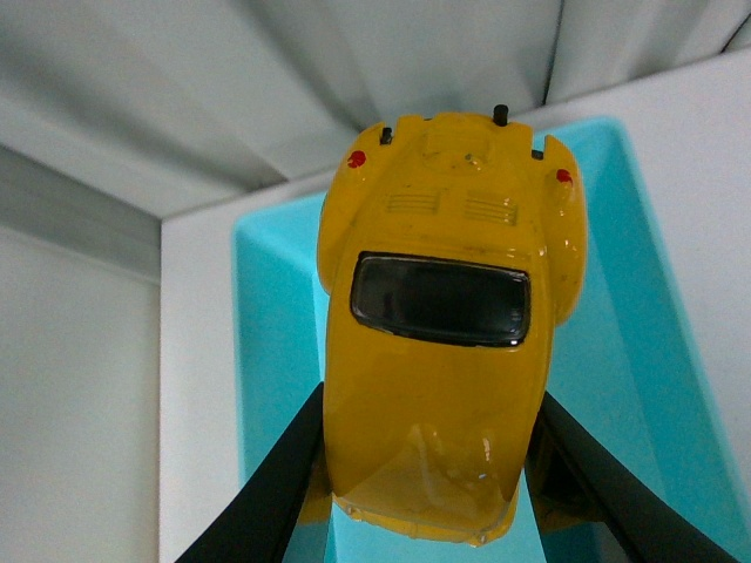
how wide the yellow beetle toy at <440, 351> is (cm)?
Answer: The span of the yellow beetle toy at <440, 351> from edge to edge is 3.6 cm.
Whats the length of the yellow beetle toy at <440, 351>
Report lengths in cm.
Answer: End to end, the yellow beetle toy at <440, 351> spans about 7.8 cm.
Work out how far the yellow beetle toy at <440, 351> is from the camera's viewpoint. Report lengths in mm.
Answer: The estimated depth of the yellow beetle toy at <440, 351> from the camera is 71 mm.
